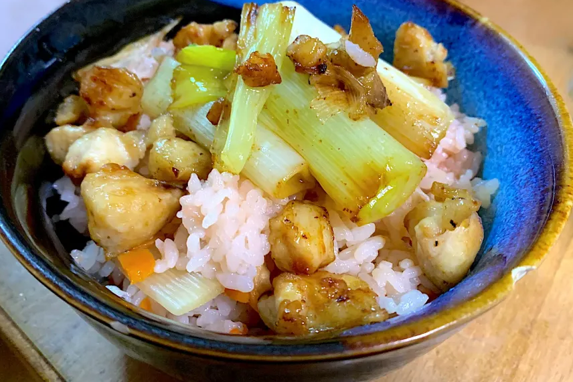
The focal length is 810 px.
the bowl rim at [351, 340]–the grilled chicken piece at [318, 304] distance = 2 cm
